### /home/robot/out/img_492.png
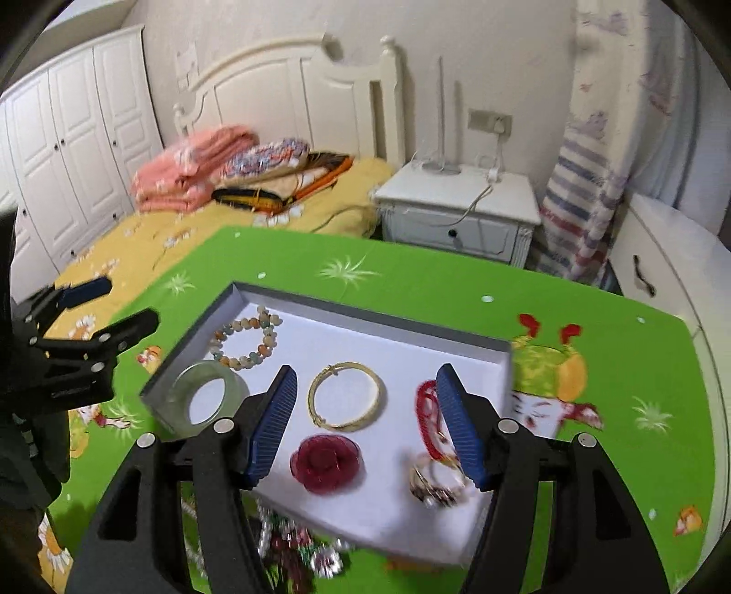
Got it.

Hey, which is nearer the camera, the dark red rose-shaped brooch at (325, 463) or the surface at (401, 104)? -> The dark red rose-shaped brooch at (325, 463)
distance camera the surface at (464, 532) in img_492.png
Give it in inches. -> About 5.1 in
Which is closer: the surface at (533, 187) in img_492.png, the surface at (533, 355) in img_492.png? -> The surface at (533, 355) in img_492.png
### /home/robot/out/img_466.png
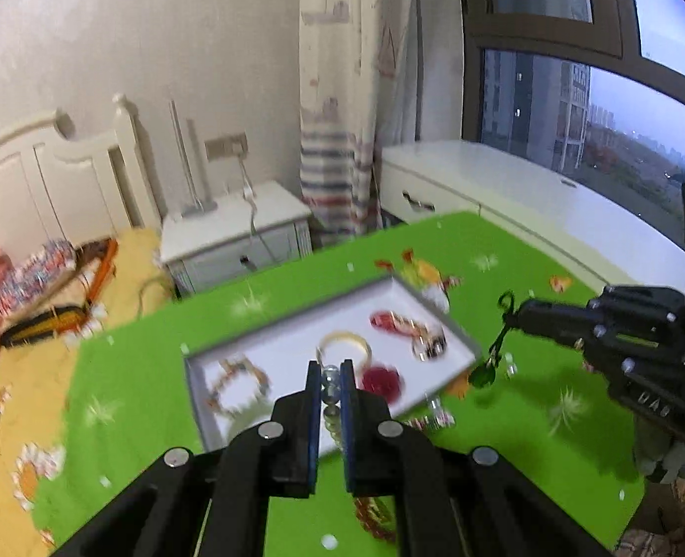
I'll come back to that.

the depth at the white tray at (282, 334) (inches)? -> About 14.3 in
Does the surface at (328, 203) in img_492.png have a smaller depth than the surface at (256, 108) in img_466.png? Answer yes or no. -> Yes
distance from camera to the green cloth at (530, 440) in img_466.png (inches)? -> About 9.3 in
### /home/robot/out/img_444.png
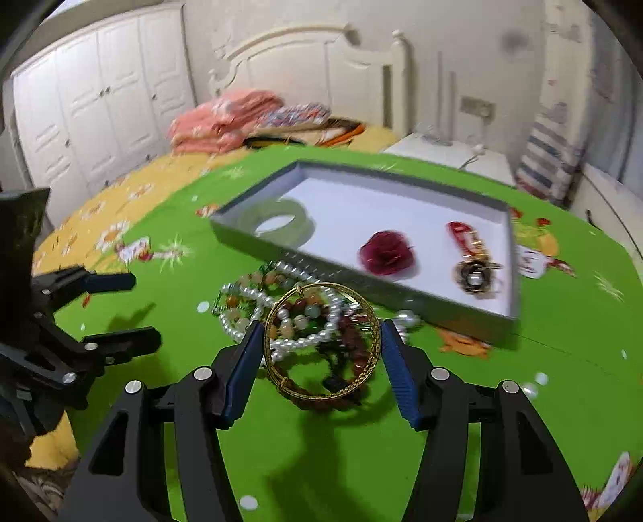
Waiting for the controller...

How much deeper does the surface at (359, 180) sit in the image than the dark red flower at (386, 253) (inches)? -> About 4.6 in
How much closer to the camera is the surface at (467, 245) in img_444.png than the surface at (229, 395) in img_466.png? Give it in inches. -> 3.7 in
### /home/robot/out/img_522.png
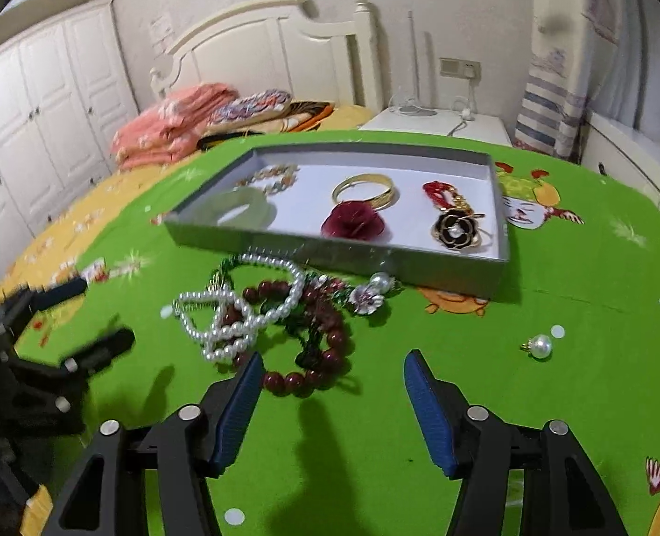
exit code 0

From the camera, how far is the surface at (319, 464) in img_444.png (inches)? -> About 4.2 in
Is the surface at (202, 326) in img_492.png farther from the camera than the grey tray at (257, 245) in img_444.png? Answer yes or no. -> Yes
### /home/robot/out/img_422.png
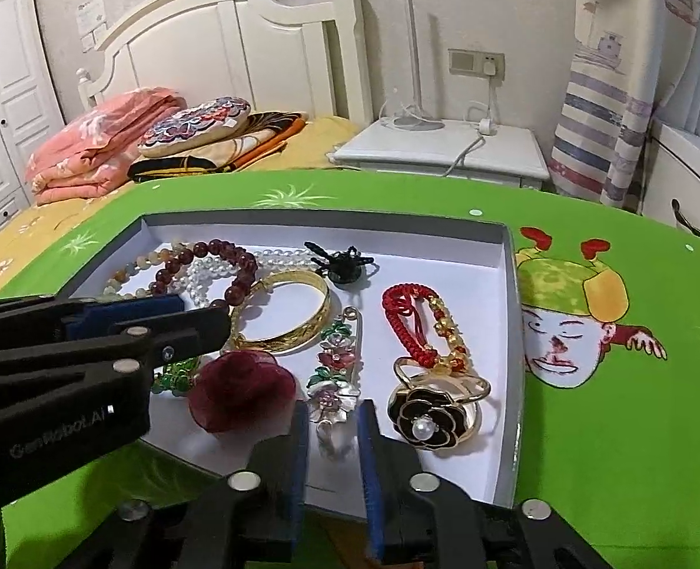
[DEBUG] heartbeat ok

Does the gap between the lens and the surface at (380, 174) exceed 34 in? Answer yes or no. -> No
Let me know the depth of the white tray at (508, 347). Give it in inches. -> About 5.7 in
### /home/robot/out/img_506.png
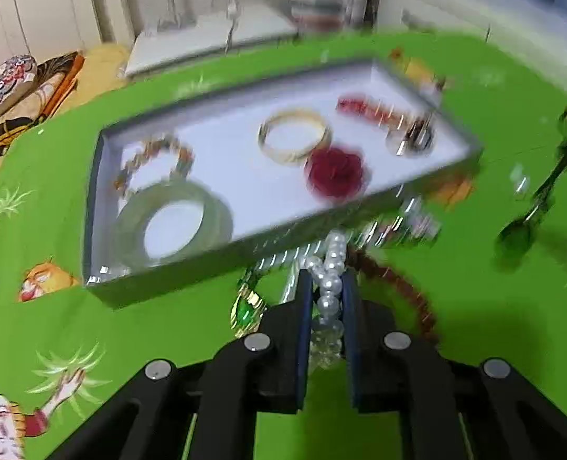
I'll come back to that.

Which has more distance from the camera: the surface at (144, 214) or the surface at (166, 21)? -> The surface at (166, 21)
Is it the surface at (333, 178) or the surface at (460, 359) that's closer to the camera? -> The surface at (460, 359)
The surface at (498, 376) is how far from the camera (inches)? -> About 2.3 in
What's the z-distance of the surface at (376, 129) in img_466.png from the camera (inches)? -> About 33.0 in
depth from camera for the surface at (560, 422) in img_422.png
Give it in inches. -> About 5.2 in
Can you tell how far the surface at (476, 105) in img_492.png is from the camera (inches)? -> About 32.9 in
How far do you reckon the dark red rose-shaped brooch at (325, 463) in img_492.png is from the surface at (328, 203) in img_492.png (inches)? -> About 33.0 in
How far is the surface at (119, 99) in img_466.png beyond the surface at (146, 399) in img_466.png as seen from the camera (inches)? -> About 18.3 in
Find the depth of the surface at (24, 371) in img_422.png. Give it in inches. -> About 2.4 in
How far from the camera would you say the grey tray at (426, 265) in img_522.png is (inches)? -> About 6.4 in
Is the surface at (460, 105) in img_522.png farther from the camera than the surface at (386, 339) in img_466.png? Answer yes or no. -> Yes
